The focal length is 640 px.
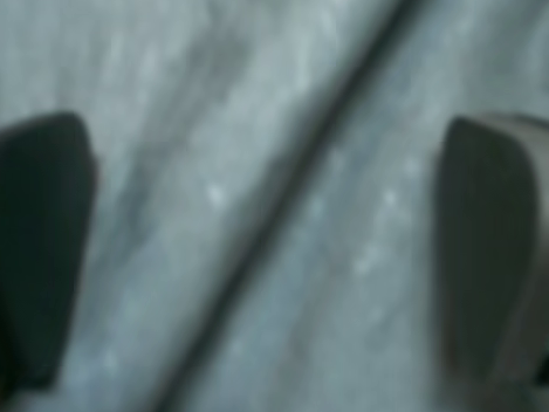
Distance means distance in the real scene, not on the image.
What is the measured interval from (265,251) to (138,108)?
4.2 centimetres

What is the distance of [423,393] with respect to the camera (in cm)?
12.5

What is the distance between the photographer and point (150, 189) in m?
0.133

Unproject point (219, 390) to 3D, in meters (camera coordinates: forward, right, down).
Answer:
(0.122, -0.010, 0.035)

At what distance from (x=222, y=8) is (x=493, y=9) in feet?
0.190

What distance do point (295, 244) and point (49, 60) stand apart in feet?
0.224

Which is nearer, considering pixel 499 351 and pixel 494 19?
pixel 499 351

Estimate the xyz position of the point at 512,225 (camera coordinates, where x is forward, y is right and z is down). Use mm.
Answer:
(81, 30, 2)

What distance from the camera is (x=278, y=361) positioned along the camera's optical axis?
4.80 inches

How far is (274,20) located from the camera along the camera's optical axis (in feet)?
0.445

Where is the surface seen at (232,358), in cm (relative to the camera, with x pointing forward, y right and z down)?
(12.2, -0.8, 2.9)

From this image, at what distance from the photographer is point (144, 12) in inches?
5.46

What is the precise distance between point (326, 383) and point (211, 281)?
0.030 meters

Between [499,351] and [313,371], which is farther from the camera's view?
[313,371]

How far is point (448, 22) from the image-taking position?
133mm

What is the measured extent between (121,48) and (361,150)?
0.058 metres

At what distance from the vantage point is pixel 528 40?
0.447 feet

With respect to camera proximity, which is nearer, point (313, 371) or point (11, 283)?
point (11, 283)

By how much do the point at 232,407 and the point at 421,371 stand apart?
0.037 meters

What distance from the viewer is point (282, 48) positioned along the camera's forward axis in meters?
0.133

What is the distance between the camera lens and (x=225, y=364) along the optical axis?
0.399 ft
